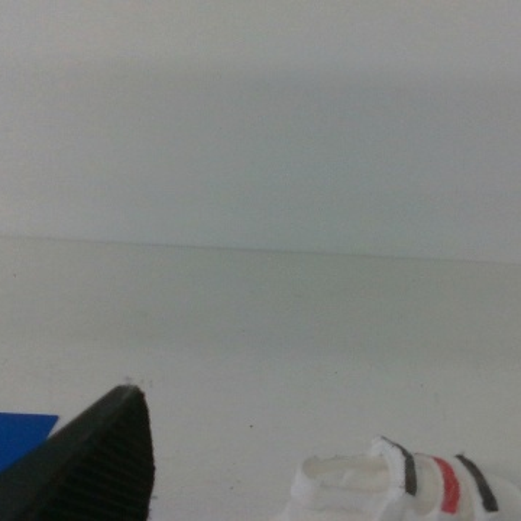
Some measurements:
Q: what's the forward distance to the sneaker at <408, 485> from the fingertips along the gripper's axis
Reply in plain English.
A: Around 5.4 in forward.
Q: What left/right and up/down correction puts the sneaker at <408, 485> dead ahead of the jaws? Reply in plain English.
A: Move the gripper 1.4 in right and 4.7 in down.
